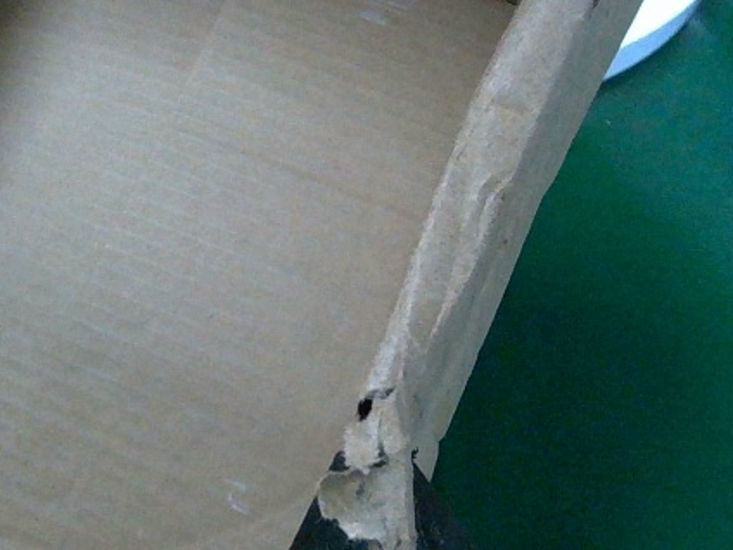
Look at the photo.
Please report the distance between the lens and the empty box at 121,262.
284 mm from the camera.
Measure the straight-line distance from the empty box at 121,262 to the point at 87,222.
I'd say 26 mm.
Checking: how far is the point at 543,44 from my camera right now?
Somewhere near 93 mm.
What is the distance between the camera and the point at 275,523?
It's 253 mm away.
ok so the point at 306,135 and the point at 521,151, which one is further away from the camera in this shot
I think the point at 306,135.
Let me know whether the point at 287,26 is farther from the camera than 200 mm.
Yep.
